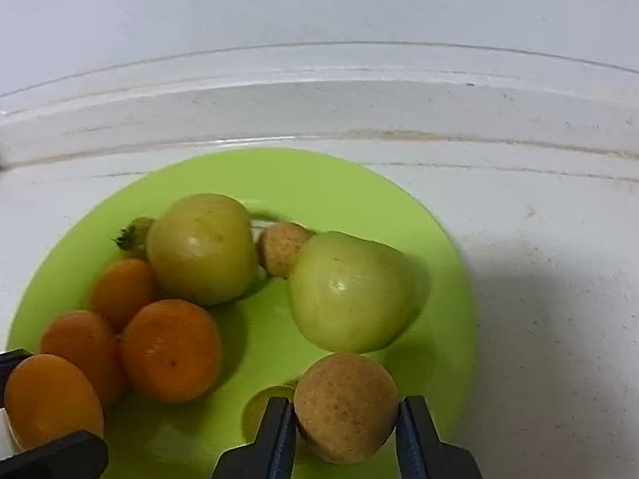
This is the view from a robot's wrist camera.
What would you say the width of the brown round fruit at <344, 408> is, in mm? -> 26 mm.
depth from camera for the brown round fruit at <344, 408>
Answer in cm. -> 10.8 cm.
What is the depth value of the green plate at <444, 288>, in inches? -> 7.7 in.
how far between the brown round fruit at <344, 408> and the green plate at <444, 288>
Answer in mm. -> 101 mm.
